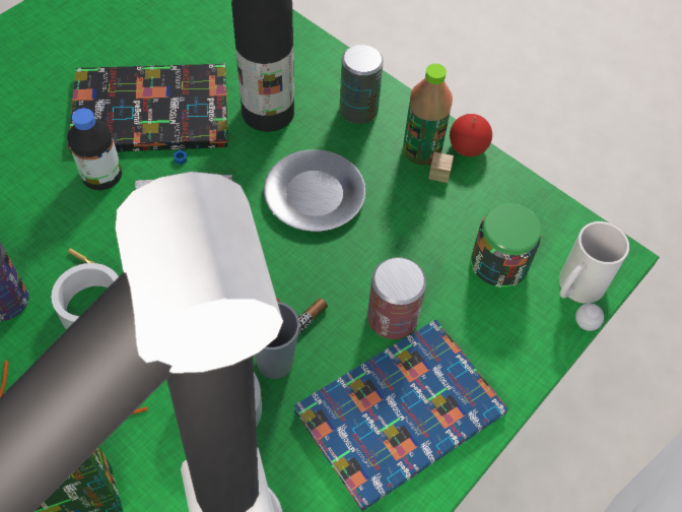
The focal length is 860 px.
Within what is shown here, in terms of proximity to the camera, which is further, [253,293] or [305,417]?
[305,417]

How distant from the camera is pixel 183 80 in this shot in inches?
57.06

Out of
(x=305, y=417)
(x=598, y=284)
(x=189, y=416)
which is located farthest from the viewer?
(x=598, y=284)

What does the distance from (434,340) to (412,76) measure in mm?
1567

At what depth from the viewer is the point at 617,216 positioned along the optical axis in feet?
7.753

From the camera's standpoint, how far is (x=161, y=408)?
1157 mm

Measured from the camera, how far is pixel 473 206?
135.4 centimetres

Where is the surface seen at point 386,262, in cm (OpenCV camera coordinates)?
(6.1, 0.9, 116.2)

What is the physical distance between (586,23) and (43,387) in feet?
8.470

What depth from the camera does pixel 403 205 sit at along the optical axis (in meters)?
1.350

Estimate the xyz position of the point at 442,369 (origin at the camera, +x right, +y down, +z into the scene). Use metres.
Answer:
(0.141, 0.156, 1.180)

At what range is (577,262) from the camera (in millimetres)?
1206

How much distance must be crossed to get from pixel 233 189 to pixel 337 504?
644 millimetres

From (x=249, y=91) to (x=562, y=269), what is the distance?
55.6 centimetres

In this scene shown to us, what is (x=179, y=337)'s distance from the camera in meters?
0.525

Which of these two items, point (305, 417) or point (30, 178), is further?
point (30, 178)

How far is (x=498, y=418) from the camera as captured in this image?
1.159 meters

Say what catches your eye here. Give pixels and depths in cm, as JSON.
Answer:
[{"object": "bottle", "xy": [93, 150], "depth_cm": 126.7}, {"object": "ball", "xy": [590, 317], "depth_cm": 121.2}, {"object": "book", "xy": [156, 105], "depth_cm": 141.8}, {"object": "can", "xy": [360, 83], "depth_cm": 135.1}]
